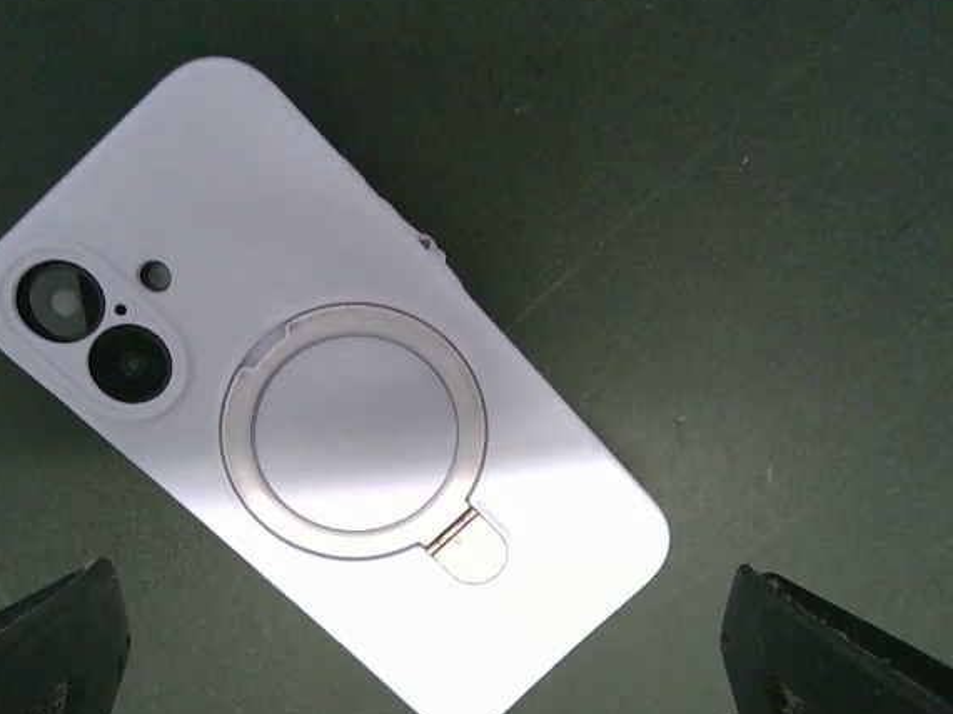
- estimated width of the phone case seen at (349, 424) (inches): 3
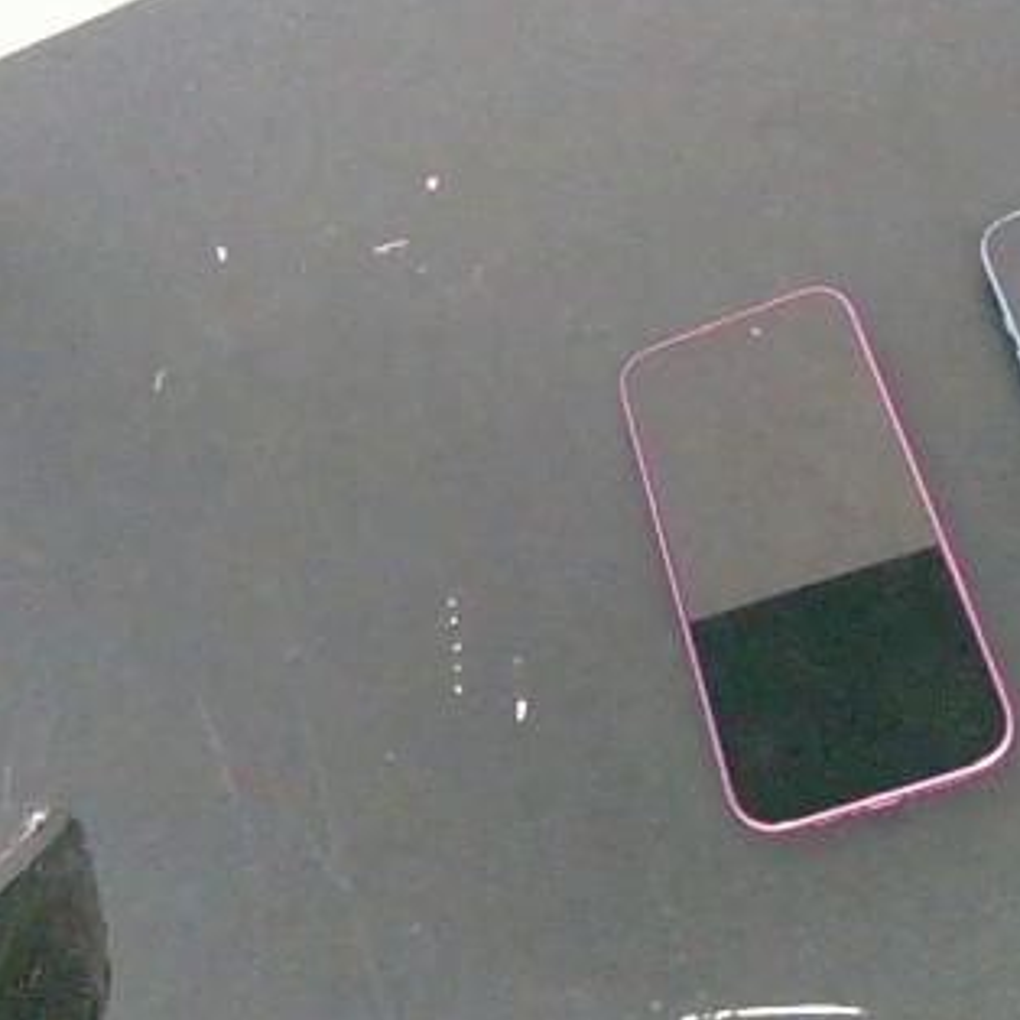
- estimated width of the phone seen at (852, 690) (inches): 3
